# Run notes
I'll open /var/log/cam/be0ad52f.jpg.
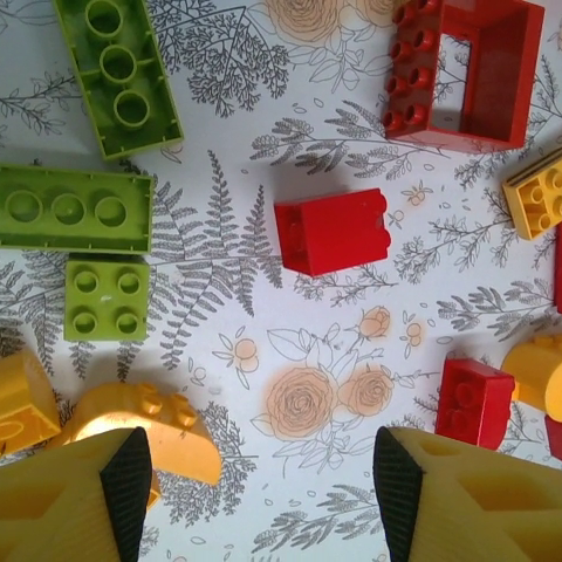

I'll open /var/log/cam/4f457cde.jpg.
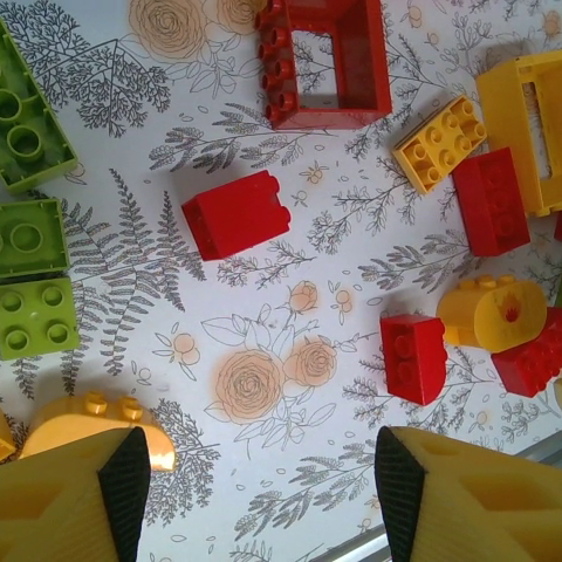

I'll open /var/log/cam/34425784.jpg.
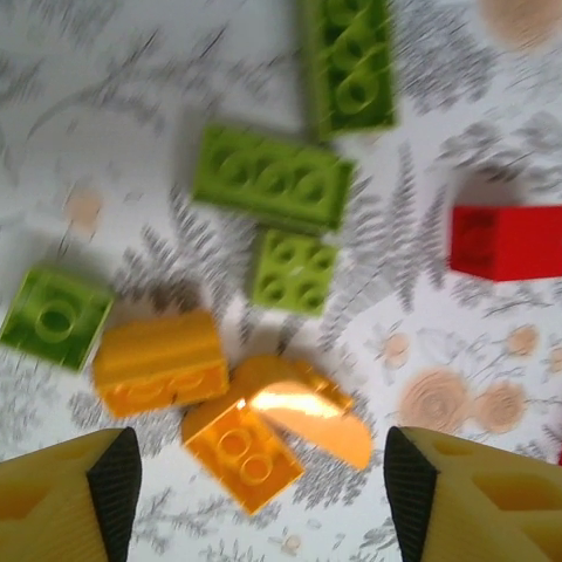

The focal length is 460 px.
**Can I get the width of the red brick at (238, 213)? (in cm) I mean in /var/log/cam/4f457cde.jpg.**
3.1 cm.

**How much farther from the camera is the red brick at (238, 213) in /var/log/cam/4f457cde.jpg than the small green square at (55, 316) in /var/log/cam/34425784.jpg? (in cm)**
4.6 cm.

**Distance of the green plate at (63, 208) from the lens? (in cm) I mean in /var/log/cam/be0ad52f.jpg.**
17.7 cm.

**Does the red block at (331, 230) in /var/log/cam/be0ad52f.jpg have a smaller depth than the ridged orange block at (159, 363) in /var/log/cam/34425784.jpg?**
No.

